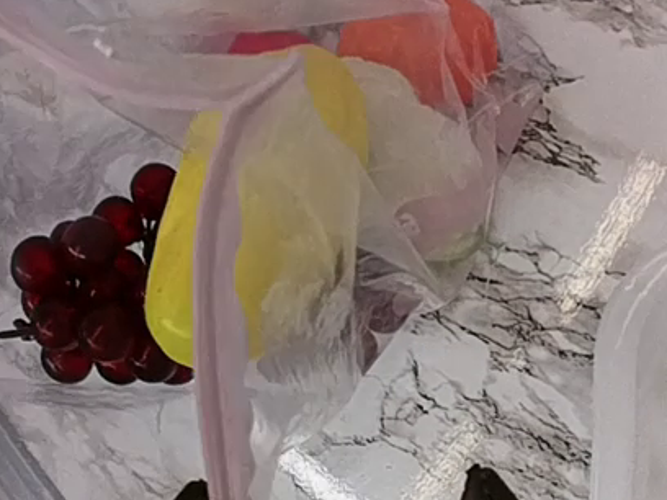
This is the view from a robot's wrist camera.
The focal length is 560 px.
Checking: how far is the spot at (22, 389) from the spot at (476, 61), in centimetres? 40.1 cm
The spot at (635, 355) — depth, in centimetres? 16.0 cm
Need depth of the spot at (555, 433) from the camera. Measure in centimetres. 25.9 cm
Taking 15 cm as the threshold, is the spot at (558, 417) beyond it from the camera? yep
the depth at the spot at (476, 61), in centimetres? 26.4 cm
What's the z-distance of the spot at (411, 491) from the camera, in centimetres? 28.1 cm
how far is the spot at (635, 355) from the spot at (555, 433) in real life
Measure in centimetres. 11.6 cm
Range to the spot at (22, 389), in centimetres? 39.3 cm
